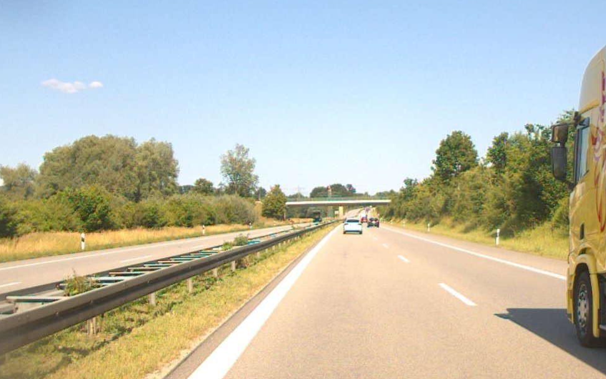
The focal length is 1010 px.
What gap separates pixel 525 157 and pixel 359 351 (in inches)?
2262

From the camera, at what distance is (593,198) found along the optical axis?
1211cm

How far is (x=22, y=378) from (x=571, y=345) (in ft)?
21.2

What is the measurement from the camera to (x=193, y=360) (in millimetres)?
10667

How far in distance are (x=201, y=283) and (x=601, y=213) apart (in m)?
11.1

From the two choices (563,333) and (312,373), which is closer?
(312,373)

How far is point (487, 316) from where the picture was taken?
1560 cm

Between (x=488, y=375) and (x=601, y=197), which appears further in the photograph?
(x=601, y=197)

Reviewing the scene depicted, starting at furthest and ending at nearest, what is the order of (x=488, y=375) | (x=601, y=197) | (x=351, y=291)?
(x=351, y=291), (x=601, y=197), (x=488, y=375)

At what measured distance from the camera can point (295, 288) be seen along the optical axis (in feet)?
70.9

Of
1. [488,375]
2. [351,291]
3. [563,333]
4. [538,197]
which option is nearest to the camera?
[488,375]

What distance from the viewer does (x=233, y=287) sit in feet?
68.3

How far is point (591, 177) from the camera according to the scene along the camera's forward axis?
11949 millimetres

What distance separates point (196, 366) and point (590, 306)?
4957 millimetres

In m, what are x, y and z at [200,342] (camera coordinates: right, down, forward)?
(-1.24, 1.77, 12.28)

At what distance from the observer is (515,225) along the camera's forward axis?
7253 centimetres

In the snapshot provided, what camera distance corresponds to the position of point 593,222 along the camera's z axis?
1215 centimetres

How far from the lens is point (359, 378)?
961cm

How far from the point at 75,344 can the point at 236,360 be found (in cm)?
199

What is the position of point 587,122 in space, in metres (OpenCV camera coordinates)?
(3.42, -0.77, 11.94)

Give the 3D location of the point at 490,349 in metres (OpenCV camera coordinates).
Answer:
(2.19, 1.78, 11.61)

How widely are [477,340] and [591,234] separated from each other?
6.19ft

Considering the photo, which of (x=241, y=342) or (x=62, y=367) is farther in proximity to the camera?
(x=241, y=342)
